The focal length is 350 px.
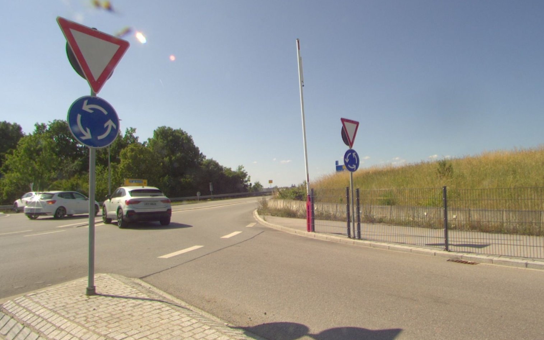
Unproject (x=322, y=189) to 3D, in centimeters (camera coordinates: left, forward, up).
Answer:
(-338, 2344, -127)

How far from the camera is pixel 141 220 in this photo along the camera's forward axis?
13.3 meters

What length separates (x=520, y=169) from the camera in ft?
54.4

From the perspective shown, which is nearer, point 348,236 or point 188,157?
point 348,236

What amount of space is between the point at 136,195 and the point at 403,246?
31.9 feet

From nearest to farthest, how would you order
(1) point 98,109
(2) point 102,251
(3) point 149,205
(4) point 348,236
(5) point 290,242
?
(1) point 98,109
(2) point 102,251
(5) point 290,242
(4) point 348,236
(3) point 149,205

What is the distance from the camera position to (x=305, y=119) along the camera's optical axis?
11161mm

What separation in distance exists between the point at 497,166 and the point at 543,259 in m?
14.4

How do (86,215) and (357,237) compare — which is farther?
(86,215)

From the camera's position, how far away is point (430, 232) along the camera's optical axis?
10.9 metres

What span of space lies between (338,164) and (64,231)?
62.5 meters

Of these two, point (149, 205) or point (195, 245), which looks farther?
point (149, 205)

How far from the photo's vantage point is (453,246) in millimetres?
8174

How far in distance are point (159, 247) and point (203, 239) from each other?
4.98ft

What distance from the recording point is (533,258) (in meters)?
6.64

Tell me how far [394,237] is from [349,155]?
2.80 m

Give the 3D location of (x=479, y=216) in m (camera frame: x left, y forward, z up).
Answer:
(-6.89, 11.29, -1.47)

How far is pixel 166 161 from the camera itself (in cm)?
6318

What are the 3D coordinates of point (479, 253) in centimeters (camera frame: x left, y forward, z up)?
(-443, 723, -170)

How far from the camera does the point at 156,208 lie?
13.4m

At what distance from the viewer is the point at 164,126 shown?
222ft

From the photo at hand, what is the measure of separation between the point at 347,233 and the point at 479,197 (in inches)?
314

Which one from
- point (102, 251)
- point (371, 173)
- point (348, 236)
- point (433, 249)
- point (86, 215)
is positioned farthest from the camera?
point (371, 173)
